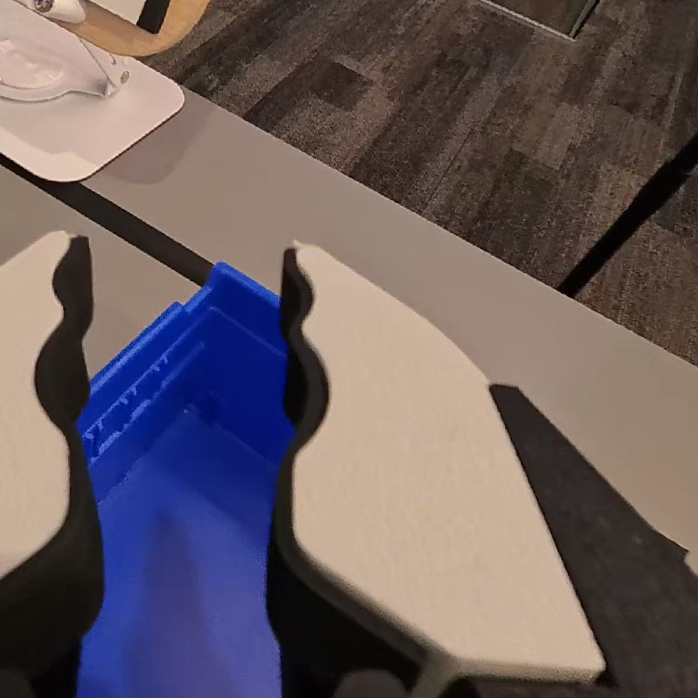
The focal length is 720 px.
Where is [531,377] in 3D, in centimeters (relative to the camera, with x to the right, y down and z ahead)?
(11.0, 1.8, 51.3)

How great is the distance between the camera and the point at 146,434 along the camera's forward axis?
14.17 inches

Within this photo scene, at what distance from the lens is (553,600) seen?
7.4cm

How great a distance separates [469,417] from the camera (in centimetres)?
9.4

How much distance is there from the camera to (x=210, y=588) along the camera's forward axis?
13.59 inches

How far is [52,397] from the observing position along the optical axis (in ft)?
0.28

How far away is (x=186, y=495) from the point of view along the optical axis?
0.37m

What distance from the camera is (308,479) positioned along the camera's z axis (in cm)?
8.0

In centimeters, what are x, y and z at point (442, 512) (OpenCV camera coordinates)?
(0.8, 1.7, 8.0)

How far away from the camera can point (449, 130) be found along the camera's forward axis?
80.50 inches

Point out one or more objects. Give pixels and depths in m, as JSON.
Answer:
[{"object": "empty blue box", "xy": [181, 515], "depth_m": 0.360}]
